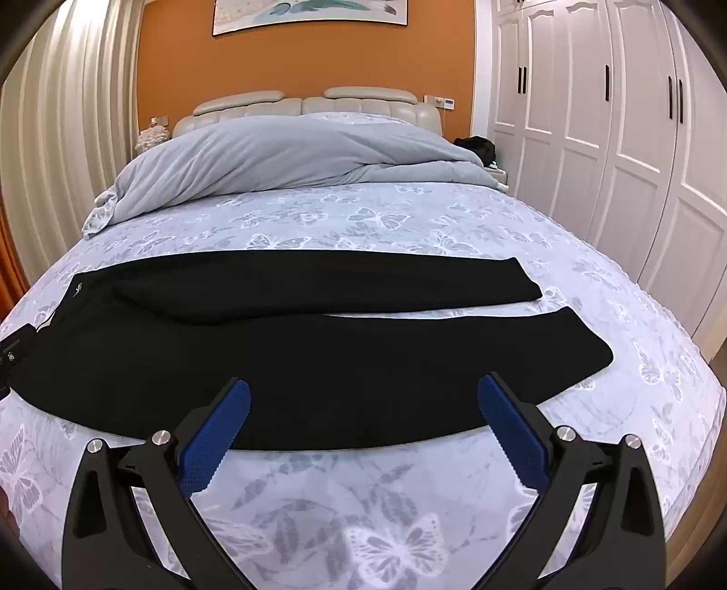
What's the z-distance of point (217,124) from the camera, in inches? No need to be exact. Say it as you would aloud. thirty inches
how far away is point (405,334) from the camera in this shot
In inches, please. No need to be exact. Say it as you would aloud. twelve inches
What's the depth of point (341,63) in this frame, in inches? No need to be exact. Say it as you would aloud. fifty-seven inches
Depth-wise, which is further back, point (221,364) or point (394,280)? point (394,280)
Which one is less deep in the scene, point (143,432) or point (448,259)? point (143,432)
